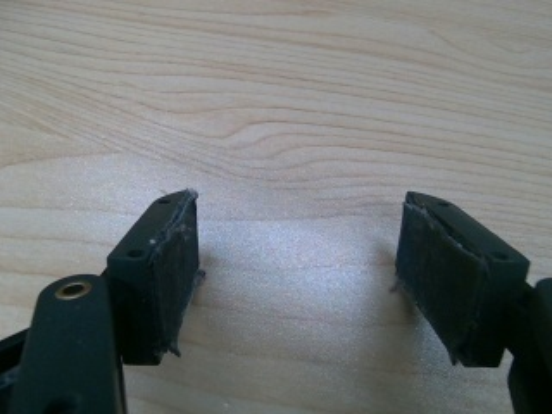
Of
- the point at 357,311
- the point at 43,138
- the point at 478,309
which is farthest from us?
the point at 43,138

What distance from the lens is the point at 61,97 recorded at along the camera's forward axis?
0.448ft

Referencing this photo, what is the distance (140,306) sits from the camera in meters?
0.066

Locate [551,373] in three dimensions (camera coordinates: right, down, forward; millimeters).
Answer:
(38, 23, 52)

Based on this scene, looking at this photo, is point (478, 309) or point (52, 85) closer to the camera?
point (478, 309)

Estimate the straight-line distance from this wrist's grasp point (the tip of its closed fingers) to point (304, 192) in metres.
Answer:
0.013

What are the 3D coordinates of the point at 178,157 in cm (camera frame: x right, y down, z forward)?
(-3.3, -1.6, 12.5)

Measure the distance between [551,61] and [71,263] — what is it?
7.51 inches

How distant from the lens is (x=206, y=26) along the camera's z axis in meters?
0.158

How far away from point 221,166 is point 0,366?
0.259 ft

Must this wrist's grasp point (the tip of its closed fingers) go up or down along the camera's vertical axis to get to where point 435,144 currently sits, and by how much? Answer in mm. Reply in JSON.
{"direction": "up", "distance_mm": 28}

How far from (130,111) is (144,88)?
0.039ft

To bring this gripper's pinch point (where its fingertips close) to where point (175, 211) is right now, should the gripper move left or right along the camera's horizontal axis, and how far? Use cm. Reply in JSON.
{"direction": "left", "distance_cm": 2.8}

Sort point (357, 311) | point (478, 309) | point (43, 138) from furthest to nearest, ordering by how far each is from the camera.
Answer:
point (43, 138) > point (357, 311) > point (478, 309)

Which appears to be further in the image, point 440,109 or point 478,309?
point 440,109

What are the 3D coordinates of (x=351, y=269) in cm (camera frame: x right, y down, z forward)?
(2.1, 1.8, 10.7)

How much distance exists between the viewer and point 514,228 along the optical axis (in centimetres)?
11.5

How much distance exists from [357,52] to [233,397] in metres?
0.132

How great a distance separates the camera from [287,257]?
0.356ft

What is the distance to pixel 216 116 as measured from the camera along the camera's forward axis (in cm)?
13.4

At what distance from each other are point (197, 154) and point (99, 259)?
0.148 ft

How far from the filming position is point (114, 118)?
5.21 inches

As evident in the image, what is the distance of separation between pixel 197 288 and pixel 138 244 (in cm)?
3.8

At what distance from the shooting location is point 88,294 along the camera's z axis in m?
0.062

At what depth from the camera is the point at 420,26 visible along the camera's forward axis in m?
0.161

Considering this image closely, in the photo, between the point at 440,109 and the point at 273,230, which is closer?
the point at 273,230

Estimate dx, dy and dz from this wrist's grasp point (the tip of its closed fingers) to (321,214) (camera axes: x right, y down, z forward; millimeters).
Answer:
(7, -4, 3)
